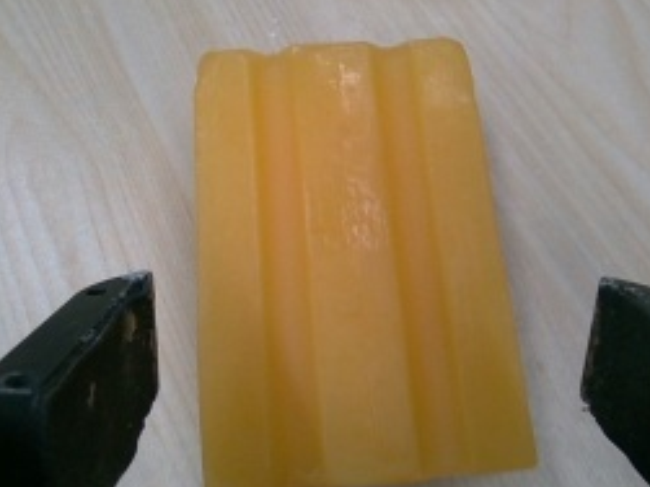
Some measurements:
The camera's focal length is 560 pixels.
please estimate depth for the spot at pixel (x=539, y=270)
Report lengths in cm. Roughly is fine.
Around 16 cm.
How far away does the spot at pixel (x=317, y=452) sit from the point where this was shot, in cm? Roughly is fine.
Its depth is about 12 cm.
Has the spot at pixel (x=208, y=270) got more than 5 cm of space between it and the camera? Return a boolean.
true
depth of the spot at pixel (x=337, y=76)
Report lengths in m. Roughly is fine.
I'd say 0.14 m.
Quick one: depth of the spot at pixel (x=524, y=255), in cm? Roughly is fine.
I'd estimate 16 cm.
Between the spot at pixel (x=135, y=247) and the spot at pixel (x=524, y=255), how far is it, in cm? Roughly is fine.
~11 cm
